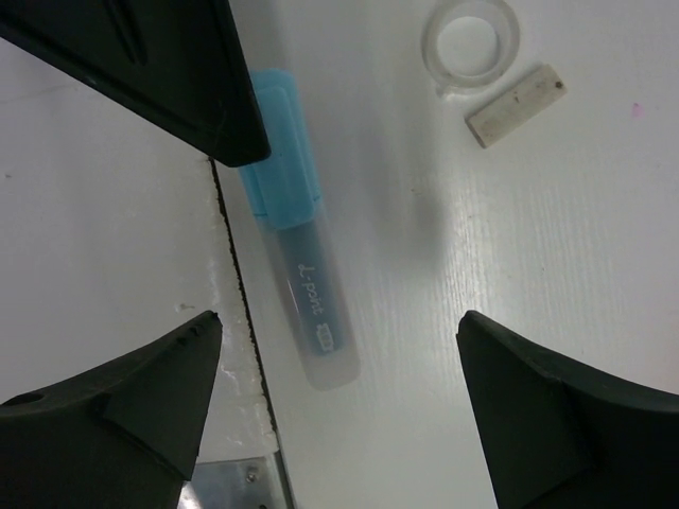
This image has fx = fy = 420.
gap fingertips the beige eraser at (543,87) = 18.8 centimetres
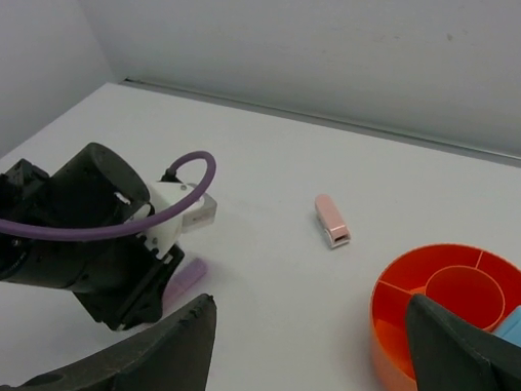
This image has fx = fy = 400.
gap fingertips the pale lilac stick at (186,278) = 38.5 centimetres
